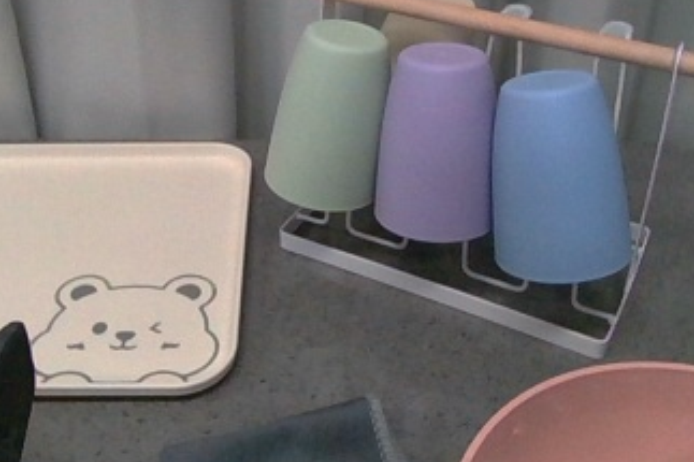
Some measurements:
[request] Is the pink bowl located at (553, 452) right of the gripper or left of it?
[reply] Right!
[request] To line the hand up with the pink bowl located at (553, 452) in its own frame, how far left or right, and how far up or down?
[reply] 10.6 cm right, 23.6 cm down
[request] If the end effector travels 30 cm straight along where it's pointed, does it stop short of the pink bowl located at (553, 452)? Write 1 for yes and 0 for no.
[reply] 0
